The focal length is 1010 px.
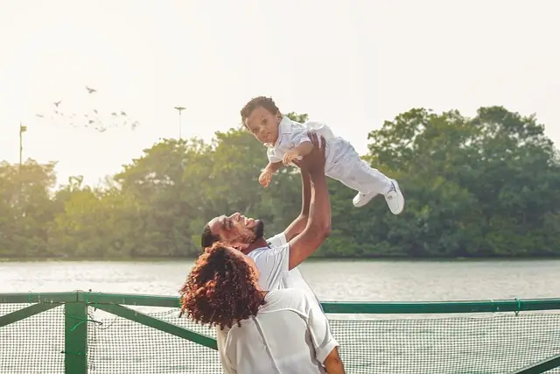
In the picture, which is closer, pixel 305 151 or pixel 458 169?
pixel 305 151

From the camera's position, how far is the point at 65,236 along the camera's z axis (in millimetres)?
76250

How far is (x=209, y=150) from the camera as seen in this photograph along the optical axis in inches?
3059

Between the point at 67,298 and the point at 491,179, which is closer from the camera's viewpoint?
the point at 67,298

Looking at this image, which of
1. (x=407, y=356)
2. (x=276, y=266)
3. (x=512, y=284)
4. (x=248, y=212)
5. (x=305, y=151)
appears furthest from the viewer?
(x=248, y=212)

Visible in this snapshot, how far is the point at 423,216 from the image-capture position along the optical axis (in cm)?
6856

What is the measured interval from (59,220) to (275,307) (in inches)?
2939

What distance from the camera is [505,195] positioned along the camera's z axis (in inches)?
2736

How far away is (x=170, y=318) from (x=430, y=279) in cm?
4377

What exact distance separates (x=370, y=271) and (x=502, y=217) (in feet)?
55.5

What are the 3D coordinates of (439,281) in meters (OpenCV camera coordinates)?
(7.55, 4.47, 47.69)

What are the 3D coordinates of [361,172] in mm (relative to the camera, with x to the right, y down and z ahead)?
(494, -90, 6090)

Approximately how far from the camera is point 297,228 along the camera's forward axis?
4.87 metres

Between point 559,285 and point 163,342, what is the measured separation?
40.7 meters

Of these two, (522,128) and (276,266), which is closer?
(276,266)

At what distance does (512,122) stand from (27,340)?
71991mm

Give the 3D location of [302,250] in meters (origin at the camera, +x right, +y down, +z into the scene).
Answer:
(0.10, 0.27, 4.34)

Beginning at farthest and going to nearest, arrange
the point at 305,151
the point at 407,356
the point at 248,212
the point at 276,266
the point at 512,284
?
the point at 248,212, the point at 512,284, the point at 407,356, the point at 305,151, the point at 276,266

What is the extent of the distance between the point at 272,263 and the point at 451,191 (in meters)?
66.4

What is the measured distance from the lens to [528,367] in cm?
585

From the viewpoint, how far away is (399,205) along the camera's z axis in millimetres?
6332

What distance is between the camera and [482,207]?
2771 inches

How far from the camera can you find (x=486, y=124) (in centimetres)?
7656
